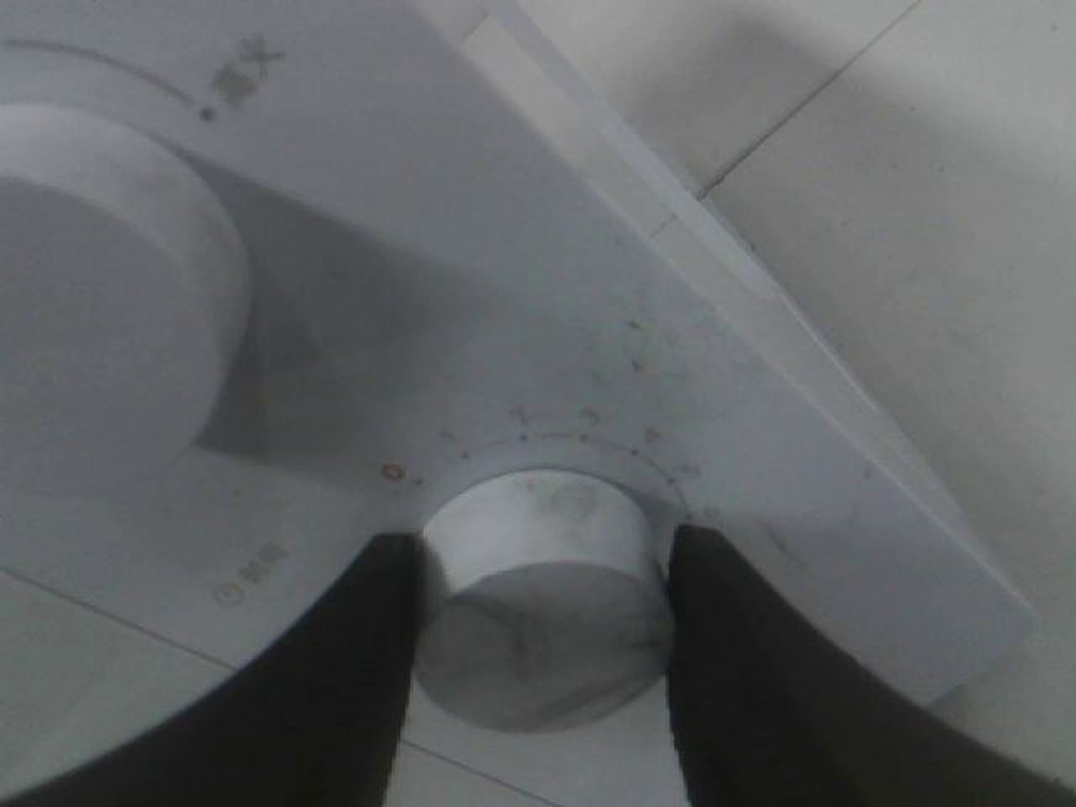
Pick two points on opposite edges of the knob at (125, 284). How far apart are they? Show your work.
Physical span ≈ 3.7 cm
Endpoints: (125, 126), (125, 483)
Span in pixels = 483 − 126 = 357 px
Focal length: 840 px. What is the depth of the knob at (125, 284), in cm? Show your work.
Depth = focal length × physical span / span in pixels = 840 × 3.7 / 357 = 8.7 cm
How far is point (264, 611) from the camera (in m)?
0.13
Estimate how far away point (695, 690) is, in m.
0.10
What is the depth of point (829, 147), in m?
0.33
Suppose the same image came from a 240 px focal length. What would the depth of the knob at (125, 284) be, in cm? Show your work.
Depth = focal length × physical span / span in pixels = 240 × 3.7 / 357 = 2.5 cm
